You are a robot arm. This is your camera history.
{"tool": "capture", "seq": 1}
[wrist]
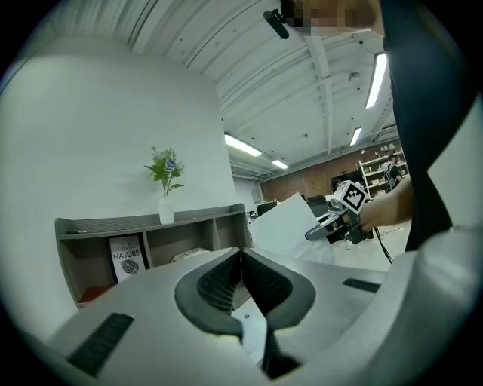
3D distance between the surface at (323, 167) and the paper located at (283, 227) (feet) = 18.0
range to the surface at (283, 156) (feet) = 13.6
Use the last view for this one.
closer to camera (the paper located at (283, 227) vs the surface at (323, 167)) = paper located at (283, 227)
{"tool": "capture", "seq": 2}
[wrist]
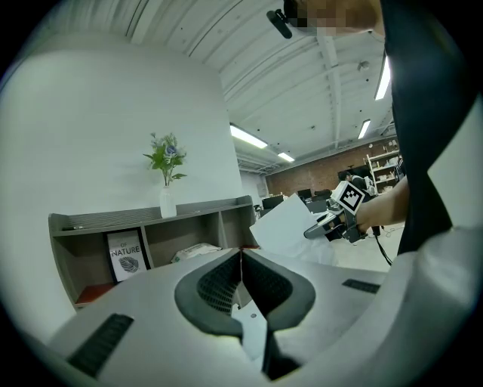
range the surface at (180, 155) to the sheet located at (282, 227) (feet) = 1.3
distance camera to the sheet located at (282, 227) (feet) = 1.1
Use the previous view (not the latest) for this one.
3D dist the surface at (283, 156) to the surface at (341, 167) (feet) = 9.0
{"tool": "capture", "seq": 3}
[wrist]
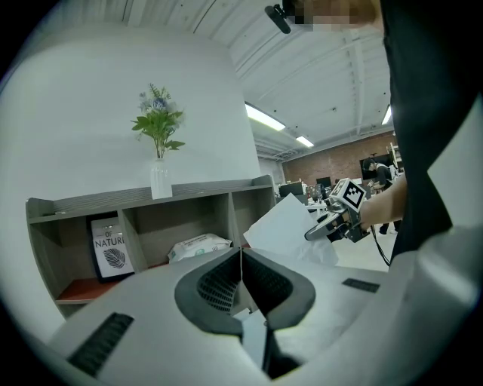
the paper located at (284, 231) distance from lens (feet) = 0.9
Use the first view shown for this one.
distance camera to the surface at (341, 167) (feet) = 13.0
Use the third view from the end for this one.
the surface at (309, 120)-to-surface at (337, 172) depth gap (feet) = 5.7
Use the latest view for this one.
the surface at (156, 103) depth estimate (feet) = 0.6
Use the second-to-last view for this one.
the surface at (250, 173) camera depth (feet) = 15.7
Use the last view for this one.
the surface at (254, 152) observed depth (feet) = 2.3
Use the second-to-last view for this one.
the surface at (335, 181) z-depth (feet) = 13.0
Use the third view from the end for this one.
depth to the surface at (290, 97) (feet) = 5.3
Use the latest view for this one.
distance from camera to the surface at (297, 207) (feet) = 1.0
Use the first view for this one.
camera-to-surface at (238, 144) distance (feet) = 6.9
